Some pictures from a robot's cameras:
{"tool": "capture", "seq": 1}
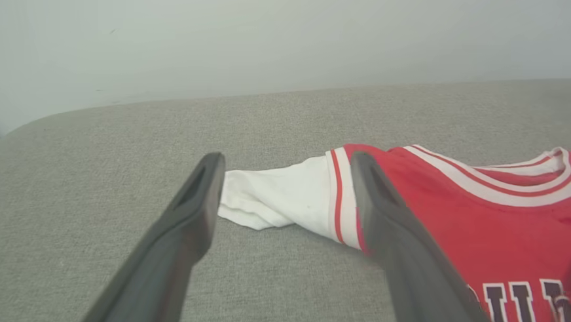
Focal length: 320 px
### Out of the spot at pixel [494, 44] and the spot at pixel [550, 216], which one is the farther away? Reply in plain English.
Of the spot at pixel [494, 44] and the spot at pixel [550, 216], the more distant from the viewpoint is the spot at pixel [494, 44].

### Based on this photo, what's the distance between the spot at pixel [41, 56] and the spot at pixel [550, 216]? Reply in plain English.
From the spot at pixel [41, 56] to the spot at pixel [550, 216] it is 76.4 cm.

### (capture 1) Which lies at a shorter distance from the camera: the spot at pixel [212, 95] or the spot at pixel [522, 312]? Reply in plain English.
Of the spot at pixel [212, 95] and the spot at pixel [522, 312], the camera is closer to the spot at pixel [522, 312].

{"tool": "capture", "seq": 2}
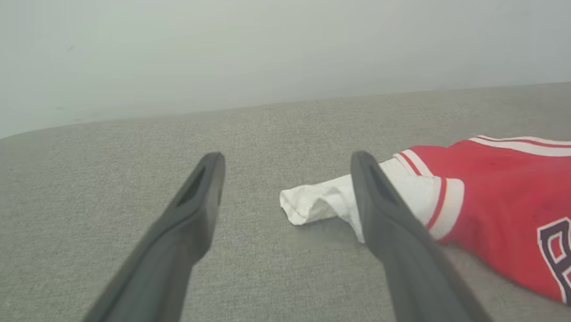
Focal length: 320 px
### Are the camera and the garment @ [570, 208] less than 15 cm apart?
No.

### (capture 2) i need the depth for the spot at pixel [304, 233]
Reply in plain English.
Measured from the camera, the spot at pixel [304, 233] is 24.8 cm away.

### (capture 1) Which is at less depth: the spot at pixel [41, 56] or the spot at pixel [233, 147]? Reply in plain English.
Comparing how far the spot at pixel [41, 56] and the spot at pixel [233, 147] are from the camera, the nearer is the spot at pixel [233, 147].

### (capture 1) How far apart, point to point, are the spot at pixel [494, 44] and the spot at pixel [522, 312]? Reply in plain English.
Taking depth into account, the spot at pixel [494, 44] and the spot at pixel [522, 312] are 58.5 cm apart.

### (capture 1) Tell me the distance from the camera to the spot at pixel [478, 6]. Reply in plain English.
As far as I can tell, the spot at pixel [478, 6] is 54.6 cm from the camera.

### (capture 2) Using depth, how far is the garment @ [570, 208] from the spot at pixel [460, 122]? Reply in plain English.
The 3D distance between the garment @ [570, 208] and the spot at pixel [460, 122] comes to 17.0 cm.

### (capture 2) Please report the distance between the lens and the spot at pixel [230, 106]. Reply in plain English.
The camera depth at the spot at pixel [230, 106] is 62.9 cm.

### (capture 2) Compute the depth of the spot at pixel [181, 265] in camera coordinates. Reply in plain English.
From where the picture was taken, the spot at pixel [181, 265] is about 7.4 cm away.

